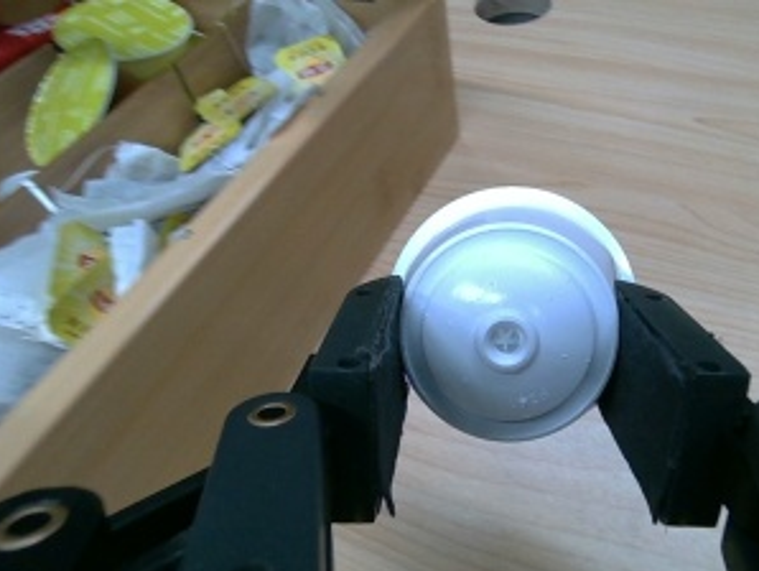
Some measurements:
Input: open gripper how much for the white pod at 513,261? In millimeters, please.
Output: Approximately 36 millimeters.
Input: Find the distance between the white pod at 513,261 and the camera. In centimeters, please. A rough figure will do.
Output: Approximately 9 centimeters.
